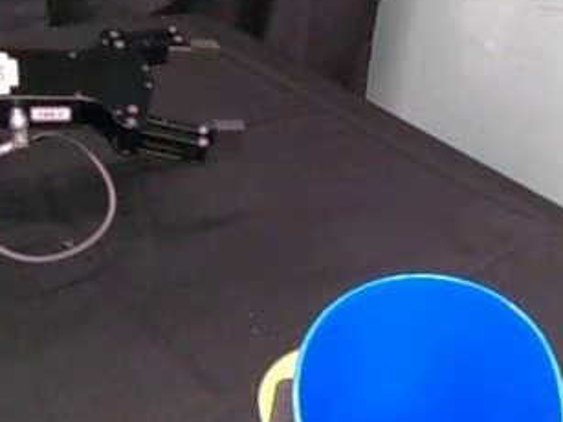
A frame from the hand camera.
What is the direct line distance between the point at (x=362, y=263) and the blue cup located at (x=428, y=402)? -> My estimate is 12.8 in.
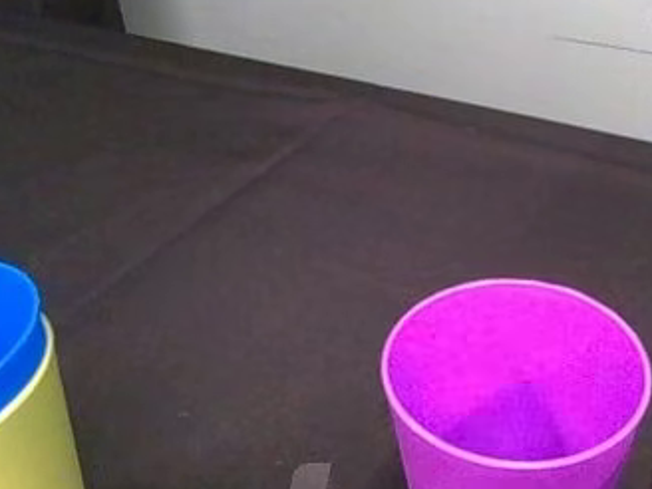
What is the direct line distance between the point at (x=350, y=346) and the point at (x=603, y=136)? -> My estimate is 8.7 in.
